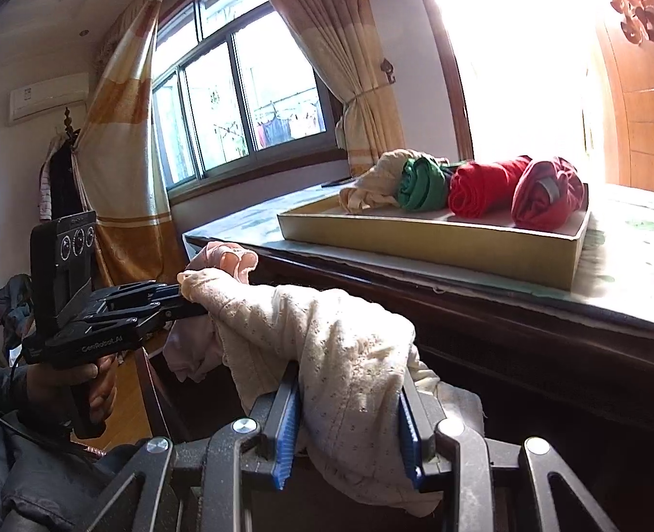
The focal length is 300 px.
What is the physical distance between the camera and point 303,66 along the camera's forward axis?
1.388 metres

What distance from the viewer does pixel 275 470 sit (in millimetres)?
63

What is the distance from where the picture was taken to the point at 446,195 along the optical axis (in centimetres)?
32.5

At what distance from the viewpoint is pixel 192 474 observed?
0.197 ft

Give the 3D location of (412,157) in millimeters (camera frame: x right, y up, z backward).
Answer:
(111, 148, -373)

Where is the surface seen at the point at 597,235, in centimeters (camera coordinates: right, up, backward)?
(22.4, 3.4, -17.5)

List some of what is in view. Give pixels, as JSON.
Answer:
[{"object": "pink underwear", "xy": [221, 259]}, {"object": "curtained window", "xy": [245, 94]}]

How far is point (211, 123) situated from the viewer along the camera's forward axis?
185.0cm

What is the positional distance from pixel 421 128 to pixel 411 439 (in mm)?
1350

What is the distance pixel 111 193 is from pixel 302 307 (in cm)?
215.6

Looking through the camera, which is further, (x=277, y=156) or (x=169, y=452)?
(x=277, y=156)

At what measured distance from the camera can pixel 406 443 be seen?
0.245ft

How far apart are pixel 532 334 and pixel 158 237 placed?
218.4 cm

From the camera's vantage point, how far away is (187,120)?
1896 millimetres

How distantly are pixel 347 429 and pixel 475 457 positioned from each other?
44mm

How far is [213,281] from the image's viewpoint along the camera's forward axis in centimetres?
14.5

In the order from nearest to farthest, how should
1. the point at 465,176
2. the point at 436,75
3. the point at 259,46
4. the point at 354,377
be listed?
the point at 354,377, the point at 465,176, the point at 436,75, the point at 259,46

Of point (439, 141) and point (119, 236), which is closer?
point (439, 141)
